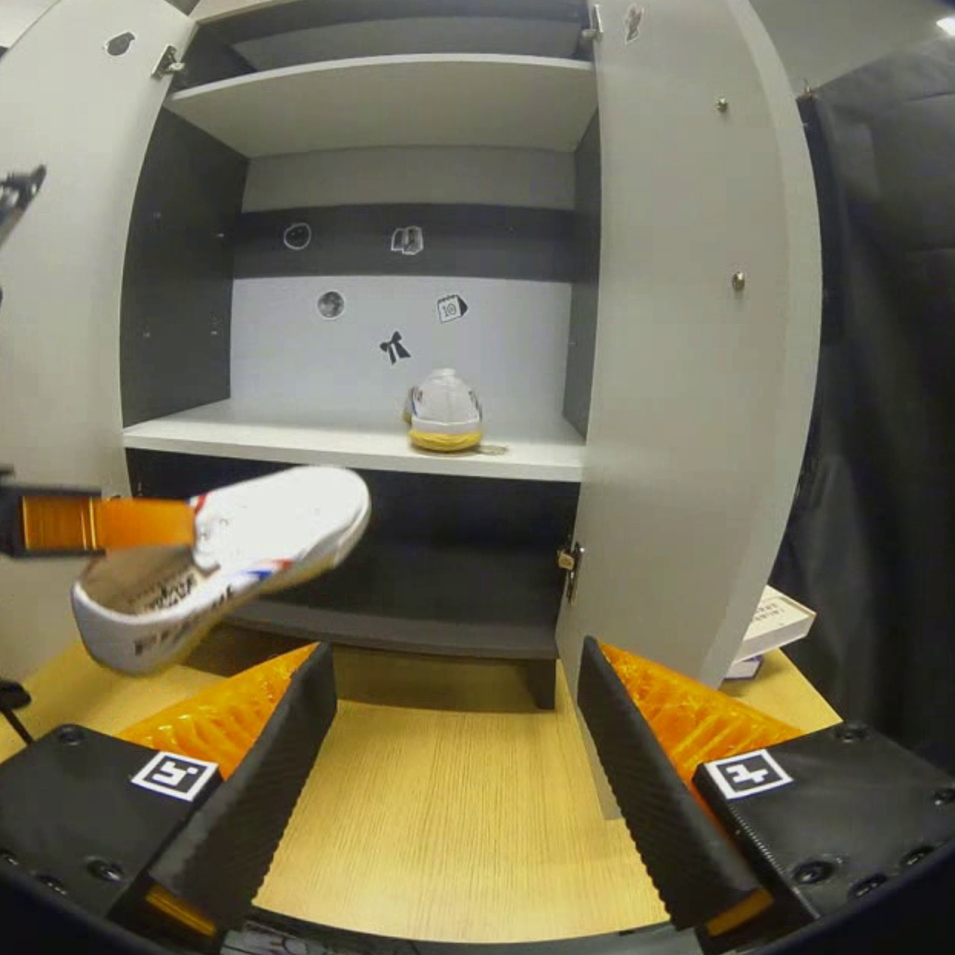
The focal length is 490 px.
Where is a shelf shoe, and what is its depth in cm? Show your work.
Position in the image: (446, 412)
Edges: (404, 410), (481, 410)
Size in pixels = 481 - 404 = 77 px
Physical size: about 6.7 cm
Distance = focal length * physical size / size in pixels = 490 * 6.7 / 77 = 42.6 cm
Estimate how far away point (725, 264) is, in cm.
17.1
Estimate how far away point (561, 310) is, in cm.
63.1
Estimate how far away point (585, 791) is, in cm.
32.9
